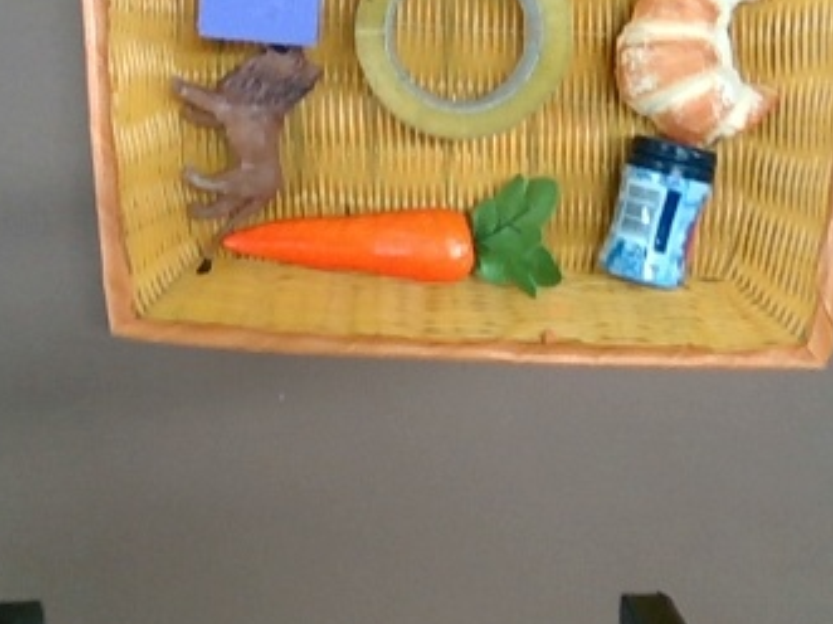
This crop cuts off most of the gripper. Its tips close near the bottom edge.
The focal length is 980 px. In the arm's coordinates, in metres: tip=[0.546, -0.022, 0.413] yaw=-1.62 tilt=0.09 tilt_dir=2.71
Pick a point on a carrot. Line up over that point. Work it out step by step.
Carrot: pixel (421, 242)
Spot straight below the gripper: (397, 226)
Gap right in the image ~ 0.014 m
Gap up in the image ~ -0.009 m
Image right, in the arm's axes = (cos(yaw), sin(yaw)) = (cos(-1.62), sin(-1.62)) = (-0.049, -0.999)
Image up, in the arm's axes = (-sin(yaw), cos(yaw)) = (0.999, -0.049)
Move = gap right * image right + gap up * image up = 0.014 * (-0.049, -0.999) + (-0.009) * (0.999, -0.049) = (-0.010, -0.014) m
Target = tip + move = (0.546, -0.022) + (-0.010, -0.014) = (0.536, -0.036) m
Distance to move = sqrt((-0.010)**2 + (-0.014)**2) = 0.017 m
Already lined up (within 0.02 m)? 0.017 < 0.02, so yes
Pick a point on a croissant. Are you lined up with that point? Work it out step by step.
Croissant: pixel (683, 84)
Spot straight below the gripper: (397, 226)
Gap right in the image ~ 0.152 m
Gap up in the image ~ 0.078 m
Image right, in the arm's axes = (cos(yaw), sin(yaw)) = (cos(-1.62), sin(-1.62)) = (-0.049, -0.999)
Image up, in the arm's axes = (-sin(yaw), cos(yaw)) = (0.999, -0.049)
Move = gap right * image right + gap up * image up = 0.152 * (-0.049, -0.999) + 0.078 * (0.999, -0.049) = (0.070, -0.156) m
Target = tip + move = (0.546, -0.022) + (0.070, -0.156) = (0.616, -0.178) m
Distance to move = sqrt(0.070**2 + (-0.156)**2) = 0.171 m
Lined up (within 0.02 m)? 0.171 >= 0.02, so no
